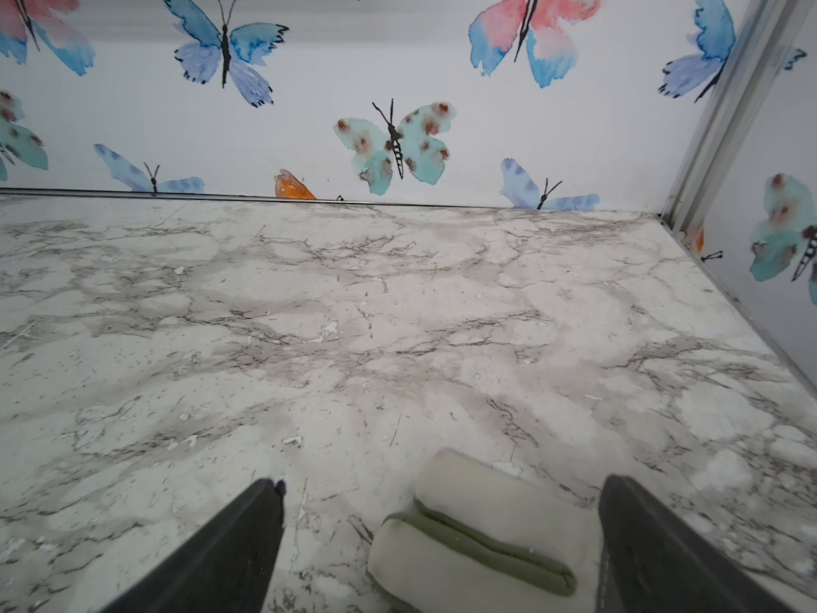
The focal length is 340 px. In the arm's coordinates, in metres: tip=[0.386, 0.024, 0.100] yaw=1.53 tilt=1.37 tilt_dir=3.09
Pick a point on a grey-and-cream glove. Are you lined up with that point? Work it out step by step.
Grey-and-cream glove: pixel (493, 535)
Going straight down, the gripper lands at: (431, 594)
Error right in the picture: about 0.028 m
Error up in the picture: about 0.020 m
Picture right, in the arm's axes = (cos(yaw), sin(yaw)) = (cos(1.53), sin(1.53)) = (0.041, 0.999)
Picture up, in the arm's axes = (-sin(yaw), cos(yaw)) = (-0.999, 0.041)
Move = error right * picture right + error up * picture up = 0.028 * (0.041, 0.999) + 0.020 * (-0.999, 0.041) = (-0.019, 0.029) m
Target = tip + move = (0.386, 0.024) + (-0.019, 0.029) = (0.367, 0.053) m
Length of the move = sqrt((-0.019)^2 + 0.029^2) = 0.035 m
Lined up (within 0.02 m)? 0.035 >= 0.02, so no
